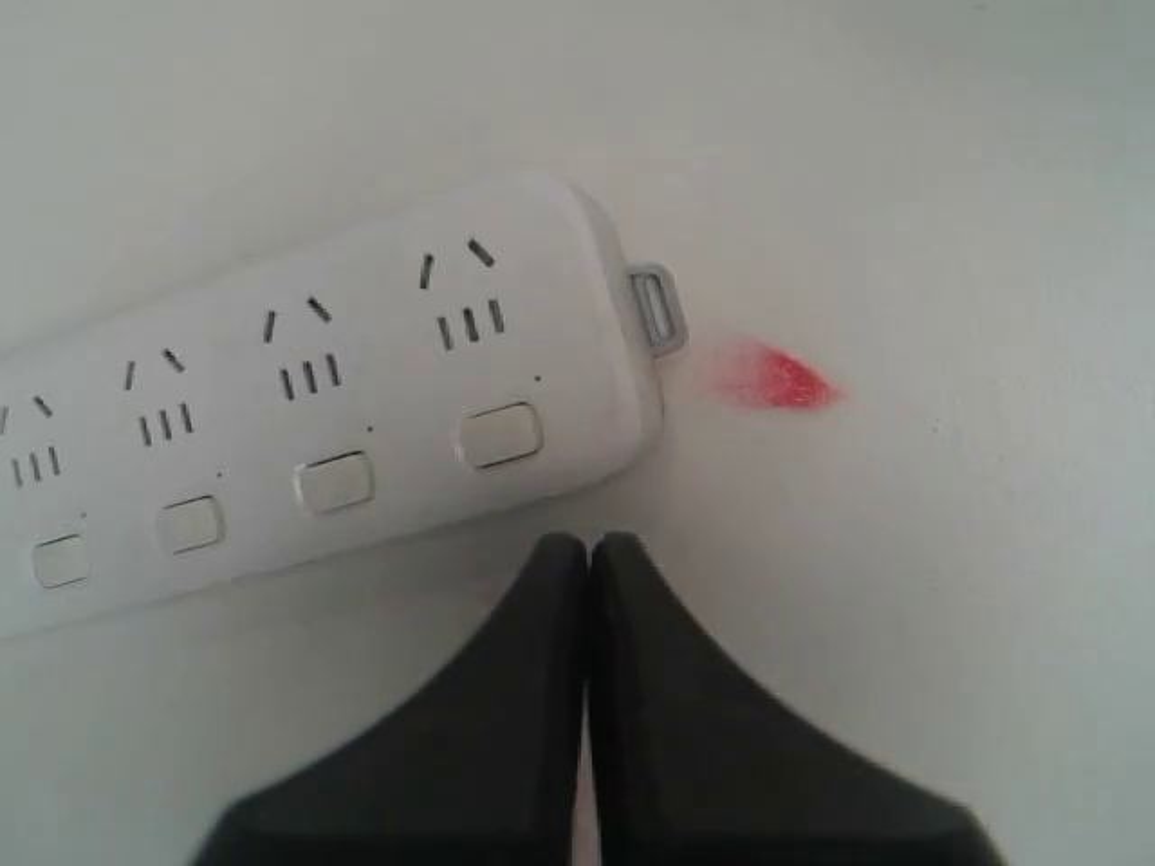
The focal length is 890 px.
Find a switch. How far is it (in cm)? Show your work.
Pixel: (495, 437)
Endpoints: (460, 447), (538, 425)
Size in pixels = √((538 - 460)² + (447 - 425)²) = 81 px
Real size ≈ 1.8 cm
Distance = focal length × real size / size in pixels = 890 × 1.8 / 81 = 19.8 cm
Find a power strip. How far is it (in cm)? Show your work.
Pixel: (439, 365)
Endpoints: (281, 258), (359, 545)
Size in pixels = √((359 - 281)² + (545 - 258)²) = 297 px
Real size ≈ 6.9 cm
Distance = focal length × real size / size in pixels = 890 × 6.9 / 297 = 20.7 cm
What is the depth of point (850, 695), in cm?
19.9
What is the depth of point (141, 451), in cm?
21.9
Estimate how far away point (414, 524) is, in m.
0.20
